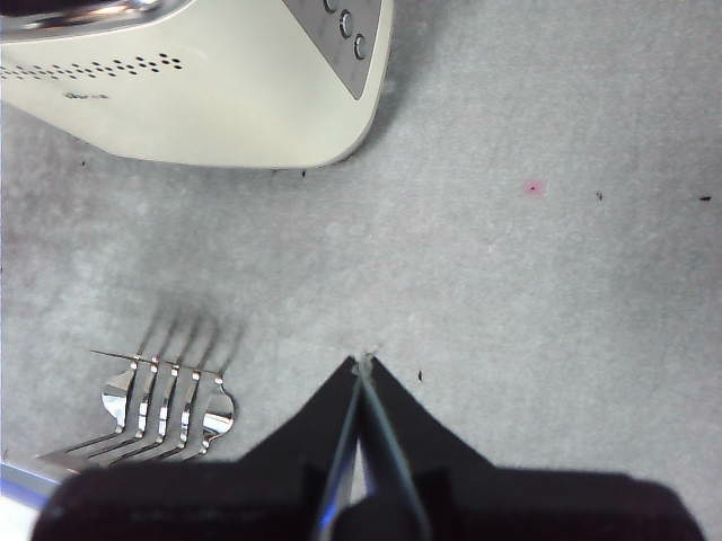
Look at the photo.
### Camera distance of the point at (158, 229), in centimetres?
39.7

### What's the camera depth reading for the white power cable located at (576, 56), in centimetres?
Can't see any white power cable

